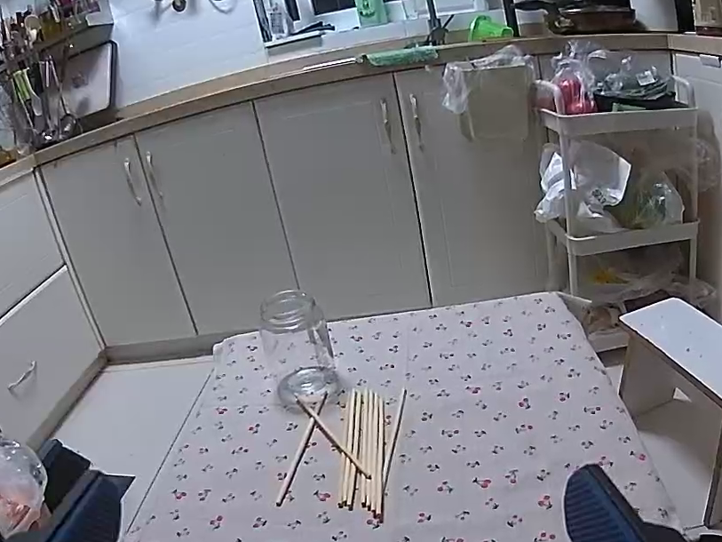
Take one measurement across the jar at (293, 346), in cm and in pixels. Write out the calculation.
Real size ≈ 8.6 cm
Endpoints: (264, 353), (330, 338)
Size in pixels = √((330 − 264)² + (353 − 338)²) = 68 px
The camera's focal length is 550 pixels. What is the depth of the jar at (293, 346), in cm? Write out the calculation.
Depth = focal length × real size ÷ size in pixels = 550 × 8.6 ÷ 68 = 69.6 cm
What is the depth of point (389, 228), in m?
1.48
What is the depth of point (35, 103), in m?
1.81
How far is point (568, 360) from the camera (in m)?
0.63
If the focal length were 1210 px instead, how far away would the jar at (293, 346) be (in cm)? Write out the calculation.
Depth = focal length × real size ÷ size in pixels = 1210 × 8.6 ÷ 68 = 153.0 cm
